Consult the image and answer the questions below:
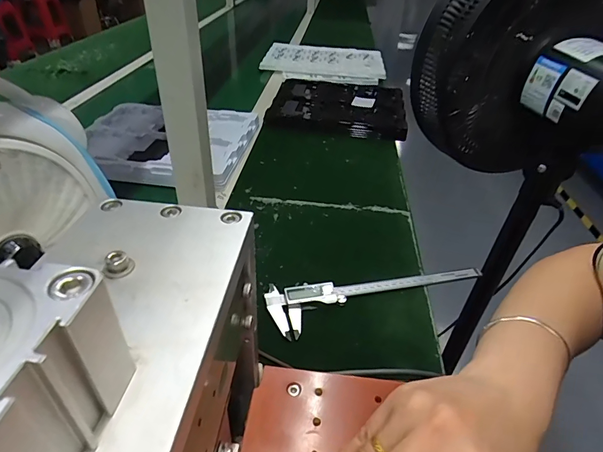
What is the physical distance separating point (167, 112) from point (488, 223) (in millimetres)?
797

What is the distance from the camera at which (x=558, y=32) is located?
0.548 m

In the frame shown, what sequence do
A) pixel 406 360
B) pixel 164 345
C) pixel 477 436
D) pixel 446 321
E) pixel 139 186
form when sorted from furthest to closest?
pixel 446 321
pixel 139 186
pixel 406 360
pixel 477 436
pixel 164 345

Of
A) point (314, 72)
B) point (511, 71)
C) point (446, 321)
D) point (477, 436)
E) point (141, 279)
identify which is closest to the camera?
point (141, 279)

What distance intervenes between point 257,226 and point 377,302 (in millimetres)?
213

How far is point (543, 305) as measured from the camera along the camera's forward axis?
31.9cm

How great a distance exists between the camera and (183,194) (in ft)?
1.642

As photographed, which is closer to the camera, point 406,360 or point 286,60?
point 406,360

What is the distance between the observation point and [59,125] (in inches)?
13.44

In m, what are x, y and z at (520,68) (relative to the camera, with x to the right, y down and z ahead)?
(0.321, -0.231, 0.569)

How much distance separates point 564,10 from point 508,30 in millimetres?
66

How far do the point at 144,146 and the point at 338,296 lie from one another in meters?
0.465

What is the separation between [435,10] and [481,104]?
0.150 m

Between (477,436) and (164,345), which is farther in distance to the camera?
(477,436)

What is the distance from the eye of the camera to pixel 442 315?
34.34 inches

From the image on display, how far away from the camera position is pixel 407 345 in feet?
1.407

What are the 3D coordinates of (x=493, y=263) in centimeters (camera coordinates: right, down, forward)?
(37.8, 7.4, 76.5)

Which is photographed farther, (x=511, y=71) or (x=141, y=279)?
(x=511, y=71)

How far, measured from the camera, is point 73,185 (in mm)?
349

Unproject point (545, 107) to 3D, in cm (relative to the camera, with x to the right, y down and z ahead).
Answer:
(32.4, -15.7, 51.6)

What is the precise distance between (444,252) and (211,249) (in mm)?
974

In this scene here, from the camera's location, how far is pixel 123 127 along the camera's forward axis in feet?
2.526

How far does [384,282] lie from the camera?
19.39 inches
